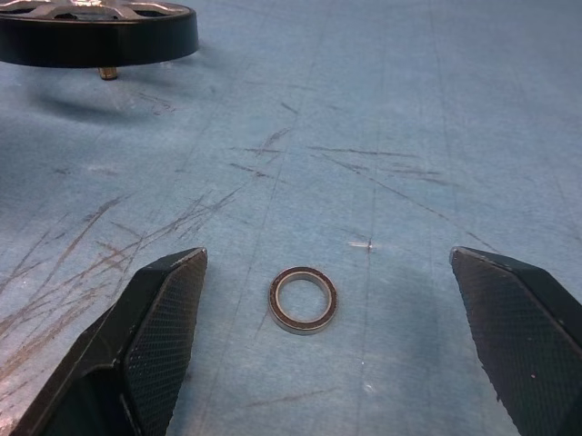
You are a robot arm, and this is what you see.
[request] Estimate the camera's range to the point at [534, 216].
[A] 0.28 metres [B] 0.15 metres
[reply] [B] 0.15 metres
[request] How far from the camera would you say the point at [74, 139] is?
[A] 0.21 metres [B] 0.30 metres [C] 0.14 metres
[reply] [C] 0.14 metres
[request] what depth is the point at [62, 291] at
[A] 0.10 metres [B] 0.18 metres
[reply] [A] 0.10 metres
